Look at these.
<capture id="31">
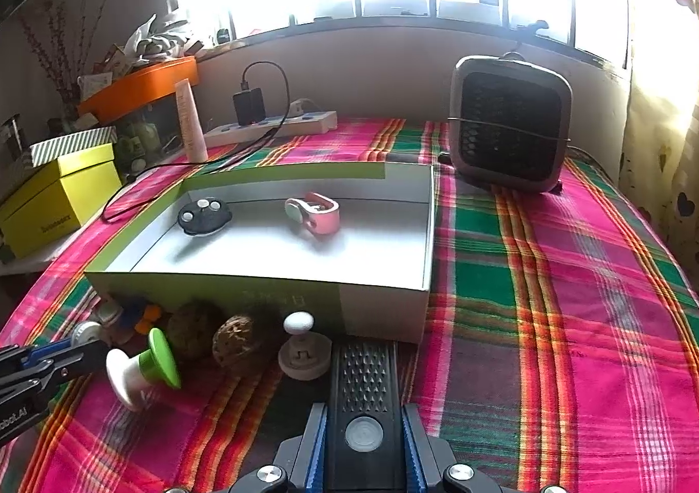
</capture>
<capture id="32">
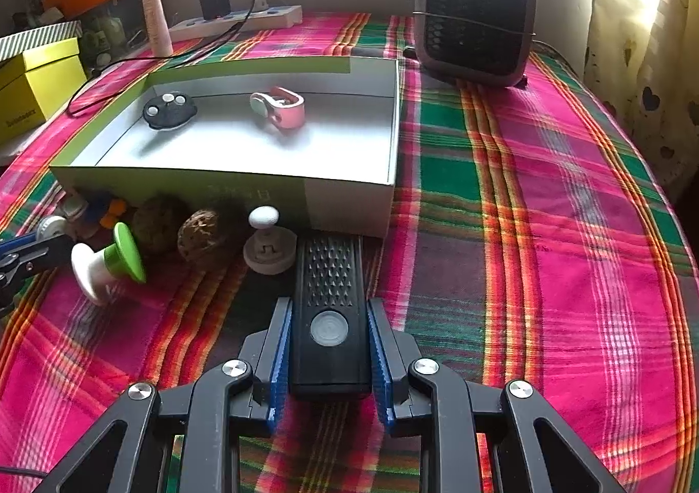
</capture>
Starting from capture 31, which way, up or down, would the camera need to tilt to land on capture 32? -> Down
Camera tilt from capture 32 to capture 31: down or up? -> Up
